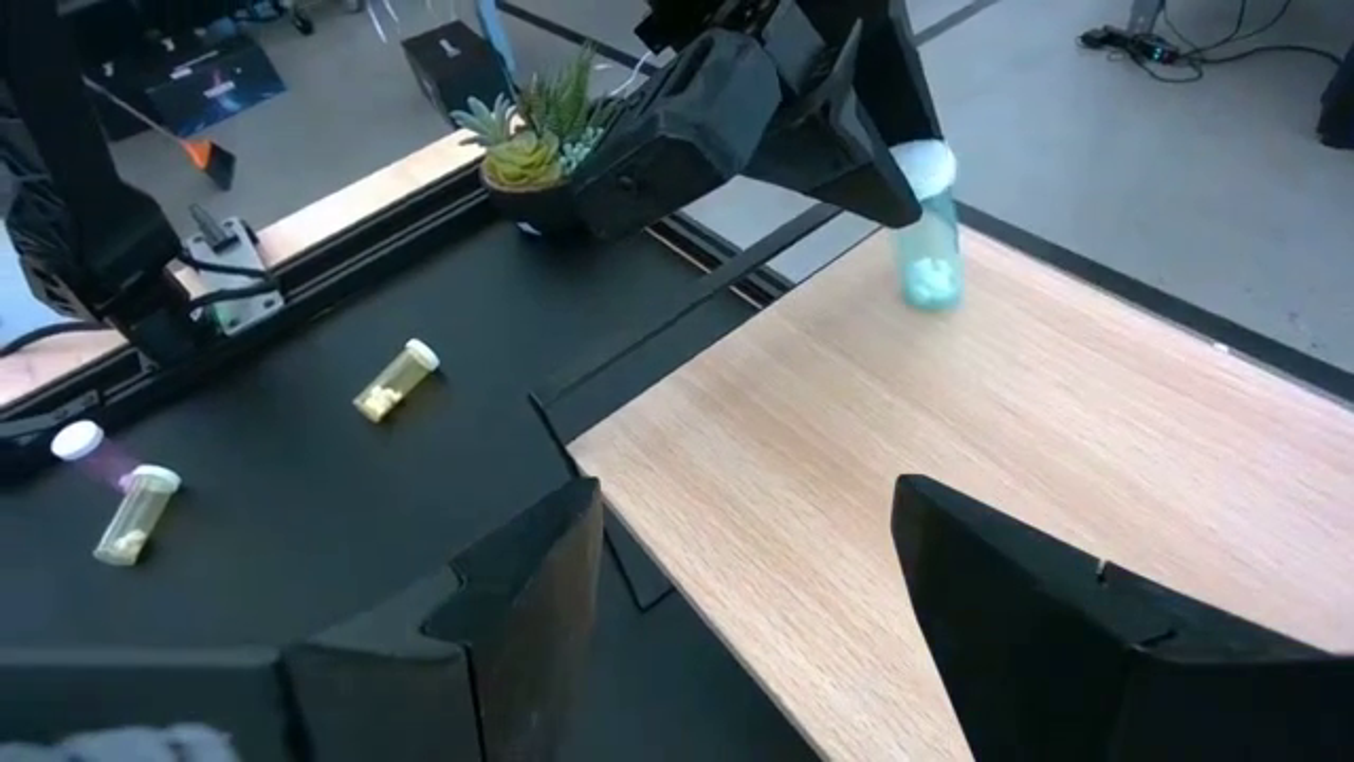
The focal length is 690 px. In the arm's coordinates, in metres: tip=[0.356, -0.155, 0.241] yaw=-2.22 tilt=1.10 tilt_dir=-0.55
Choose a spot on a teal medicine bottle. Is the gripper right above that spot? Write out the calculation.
Teal medicine bottle: at (929, 252)
Where the gripper would land: (792, 714)
Offset right in the image ≈ 0.068 m
Offset up in the image ≈ 0.145 m
Image right, in the arm's axes = (cos(yaw), sin(yaw)) = (cos(-2.22), sin(-2.22)) = (-0.605, -0.797)
Image up, in the arm's axes = (-sin(yaw), cos(yaw)) = (0.797, -0.605)
Move = offset right * image right + offset up * image up = 0.068 * (-0.605, -0.797) + 0.145 * (0.797, -0.605) = (0.074, -0.142) m
New position = tip + move = (0.356, -0.155) + (0.074, -0.142) = (0.430, -0.297) m
Distance to move = sqrt(0.074^2 + (-0.142)^2) = 0.160 m
Lined up (within 0.02 m)? 0.160 >= 0.02, so no
